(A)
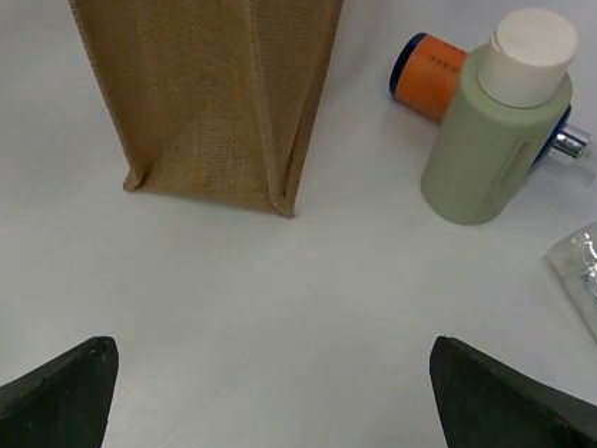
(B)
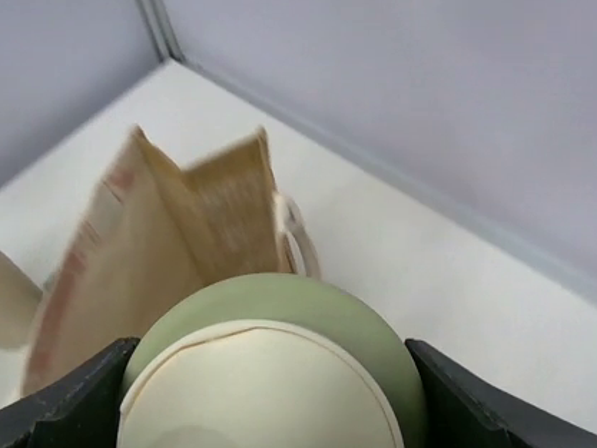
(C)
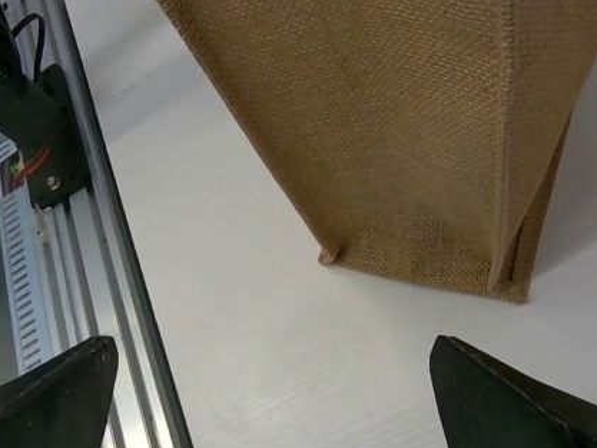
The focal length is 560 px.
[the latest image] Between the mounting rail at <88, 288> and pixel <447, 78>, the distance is three hundred ninety-five millimetres.
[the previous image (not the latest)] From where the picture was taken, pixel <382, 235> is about seven hundred twenty-two millimetres away.
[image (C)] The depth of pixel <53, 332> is four hundred eighty-nine millimetres.
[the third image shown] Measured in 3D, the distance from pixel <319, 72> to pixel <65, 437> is one hundred eighty-five millimetres.
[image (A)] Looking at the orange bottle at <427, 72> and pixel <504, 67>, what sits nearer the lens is pixel <504, 67>.
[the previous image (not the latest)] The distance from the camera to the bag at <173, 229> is five hundred twenty-seven millimetres.
